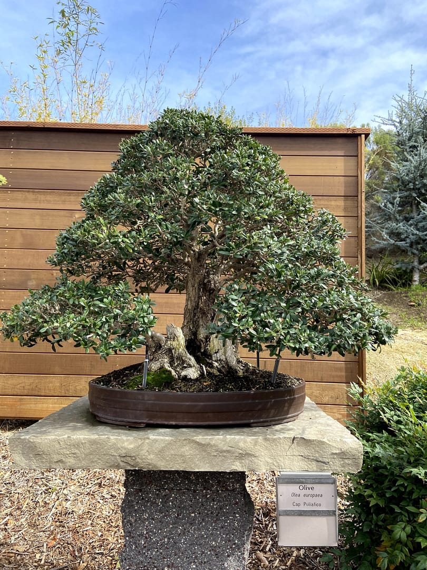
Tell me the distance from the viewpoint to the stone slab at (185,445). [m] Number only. 1.43
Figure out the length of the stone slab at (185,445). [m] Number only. 0.88
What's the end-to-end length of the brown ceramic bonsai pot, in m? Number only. 0.55
